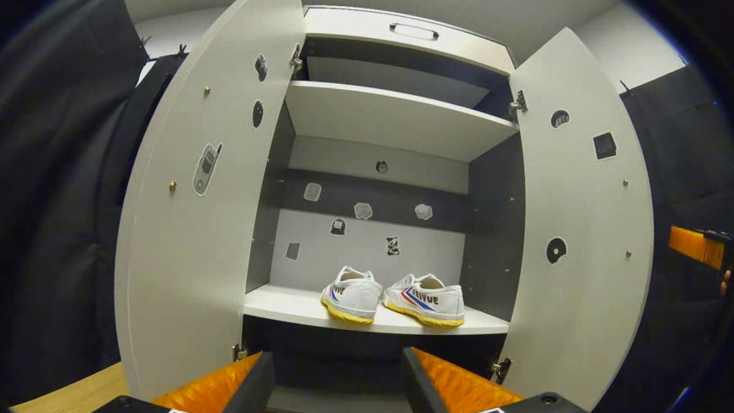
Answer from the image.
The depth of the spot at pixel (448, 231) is 69.6 centimetres.
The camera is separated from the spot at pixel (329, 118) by 58.1 centimetres.
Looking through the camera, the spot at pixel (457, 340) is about 56.9 centimetres away.
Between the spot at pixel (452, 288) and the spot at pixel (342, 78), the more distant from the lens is the spot at pixel (342, 78).
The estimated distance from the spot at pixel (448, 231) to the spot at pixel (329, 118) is 43.7 centimetres.
